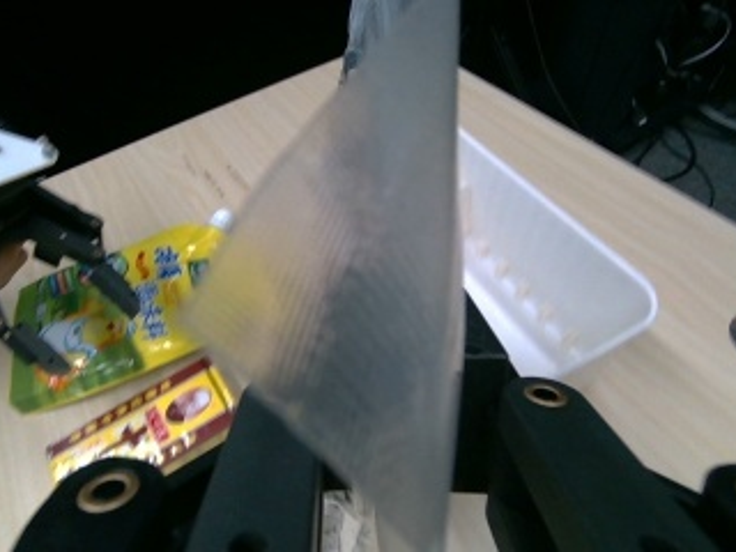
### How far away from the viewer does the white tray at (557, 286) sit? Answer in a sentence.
The depth of the white tray at (557, 286) is 36.0 centimeters.

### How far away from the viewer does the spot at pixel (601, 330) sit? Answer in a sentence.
The depth of the spot at pixel (601, 330) is 33.5 centimeters.

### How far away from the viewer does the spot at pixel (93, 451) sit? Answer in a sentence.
The depth of the spot at pixel (93, 451) is 31.0 centimeters.

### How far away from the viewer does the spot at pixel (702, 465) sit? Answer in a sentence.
The depth of the spot at pixel (702, 465) is 31.6 centimeters.

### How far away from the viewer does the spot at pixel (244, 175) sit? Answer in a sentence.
The depth of the spot at pixel (244, 175) is 52.0 centimeters.

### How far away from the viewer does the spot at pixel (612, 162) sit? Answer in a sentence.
The depth of the spot at pixel (612, 162) is 49.8 centimeters.

